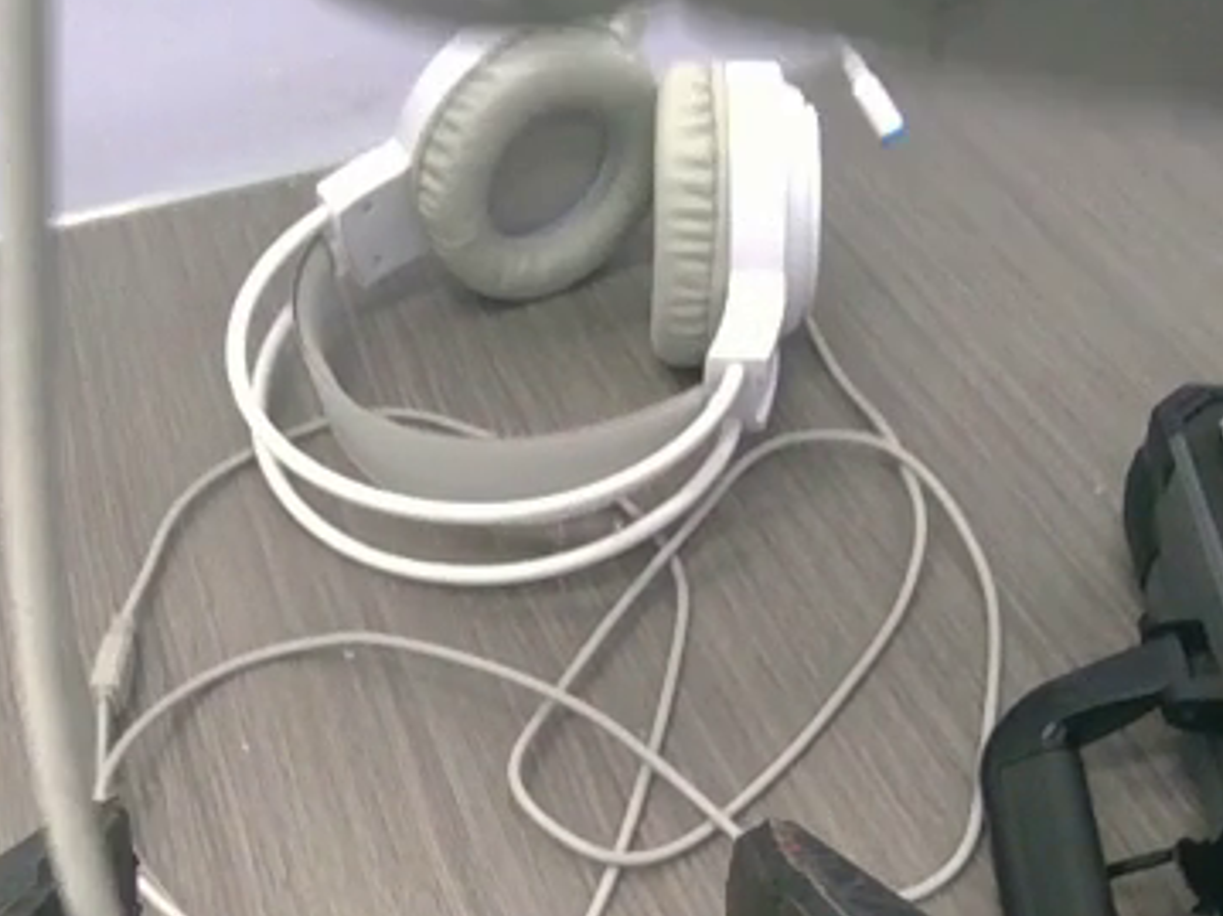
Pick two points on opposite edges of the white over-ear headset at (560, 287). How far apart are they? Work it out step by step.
True size ≈ 21.5 cm
Opposite edges: (330, 545), (762, 62)
Size in pixels = √((762 - 330)² + (545 - 62)²) = 648 px
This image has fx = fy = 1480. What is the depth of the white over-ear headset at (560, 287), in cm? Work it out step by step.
Depth = focal length · true size / size in pixels = 1480 · 21.5 / 648 = 49.1 cm
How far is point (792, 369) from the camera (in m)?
0.538
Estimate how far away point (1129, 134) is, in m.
0.627
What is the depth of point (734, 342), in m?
0.466
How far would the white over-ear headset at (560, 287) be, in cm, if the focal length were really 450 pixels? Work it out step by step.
Depth = focal length · true size / size in pixels = 450 · 21.5 / 648 = 14.9 cm
